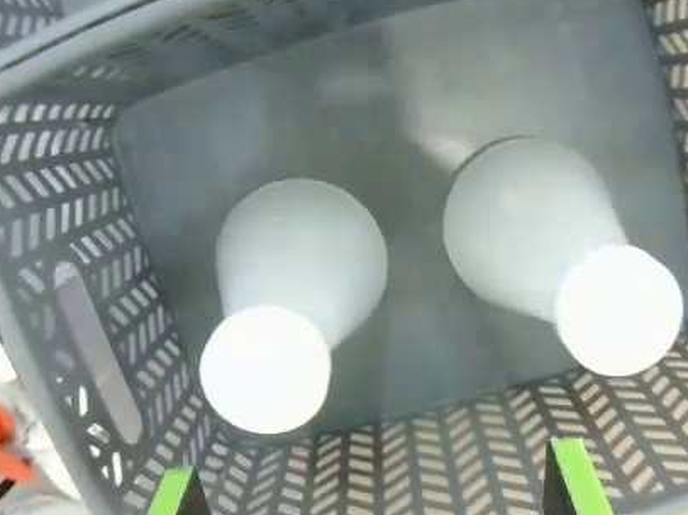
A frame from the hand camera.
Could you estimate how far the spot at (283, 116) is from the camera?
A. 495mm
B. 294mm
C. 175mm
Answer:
B
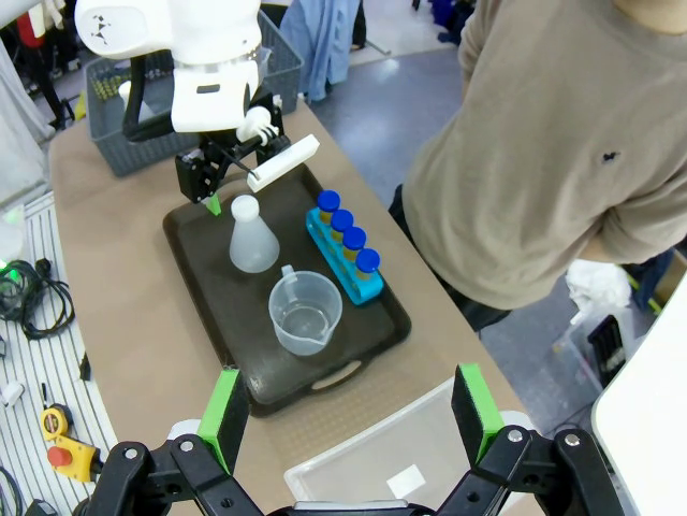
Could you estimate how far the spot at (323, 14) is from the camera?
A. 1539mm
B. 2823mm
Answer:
A
